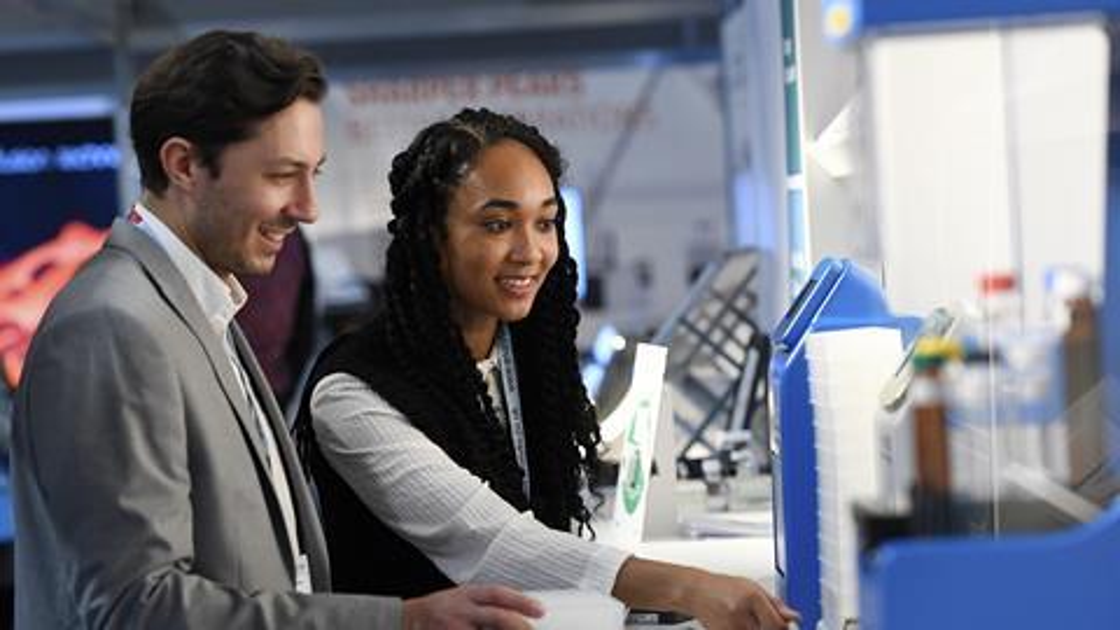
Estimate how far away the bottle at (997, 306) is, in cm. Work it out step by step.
Endpoints: (994, 271), (1002, 348)
True span ≈ 5.7 cm
Span in the image = sqrt((1002 - 994)^2 + (348 - 271)^2) = 77 px
Focal length ≈ 2820 px
Depth = focal length * true span / span in the image = 2820 * 5.7 / 77 = 208.8 cm
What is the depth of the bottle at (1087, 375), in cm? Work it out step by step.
Endpoints: (1079, 294), (1088, 478)
True span ≈ 14.2 cm
Span in the image = sqrt((1088 - 1079)^2 + (478 - 294)^2) = 184 px
Depth = focal length * true span / span in the image = 2820 * 14.2 / 184 = 217.6 cm
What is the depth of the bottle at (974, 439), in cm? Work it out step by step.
Endpoints: (968, 345), (975, 535)
True span ≈ 13.9 cm
Span in the image = sqrt((975 - 968)^2 + (535 - 345)^2) = 190 px
Depth = focal length * true span / span in the image = 2820 * 13.9 / 190 = 206.3 cm
